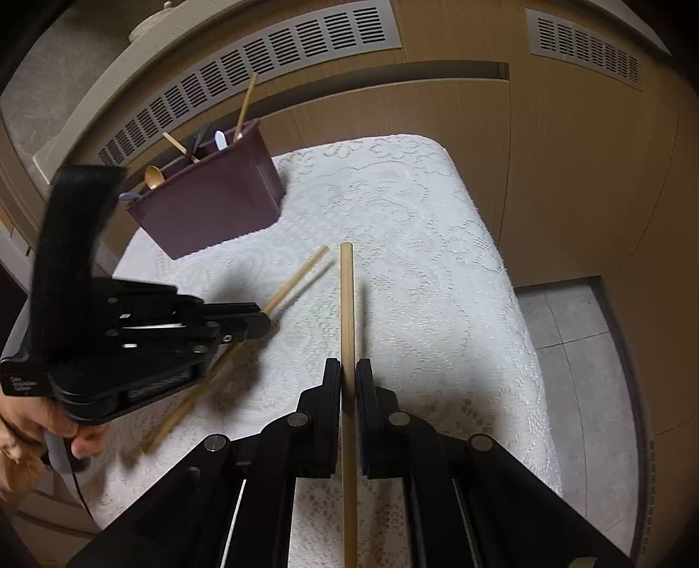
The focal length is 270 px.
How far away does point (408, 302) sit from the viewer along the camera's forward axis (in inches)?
7.26

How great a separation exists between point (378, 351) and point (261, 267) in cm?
14.3

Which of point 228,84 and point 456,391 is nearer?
point 456,391

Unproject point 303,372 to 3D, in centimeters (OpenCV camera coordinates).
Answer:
(-2.9, 5.1, 17.3)

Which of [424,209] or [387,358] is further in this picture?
[424,209]

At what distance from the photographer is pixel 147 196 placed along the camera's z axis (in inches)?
8.88

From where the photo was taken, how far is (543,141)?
301 mm

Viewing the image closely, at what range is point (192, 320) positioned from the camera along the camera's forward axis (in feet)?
0.469

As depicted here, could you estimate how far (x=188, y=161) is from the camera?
0.256 metres

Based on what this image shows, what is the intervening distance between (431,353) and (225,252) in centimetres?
24.3

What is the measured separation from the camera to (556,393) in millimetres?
519

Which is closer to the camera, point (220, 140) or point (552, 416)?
point (220, 140)

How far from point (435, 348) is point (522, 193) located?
1.371 ft

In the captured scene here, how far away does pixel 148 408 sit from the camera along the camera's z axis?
0.600 ft

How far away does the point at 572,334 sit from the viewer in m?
0.581

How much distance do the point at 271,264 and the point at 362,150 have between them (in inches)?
8.23

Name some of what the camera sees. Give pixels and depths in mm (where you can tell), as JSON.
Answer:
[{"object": "maroon utensil holder", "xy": [210, 206], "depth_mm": 253}, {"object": "lace-covered table", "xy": [415, 210]}, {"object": "gold spoon", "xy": [154, 177], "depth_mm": 270}]

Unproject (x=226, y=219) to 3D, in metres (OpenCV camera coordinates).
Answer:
(-0.136, -0.086, 0.270)
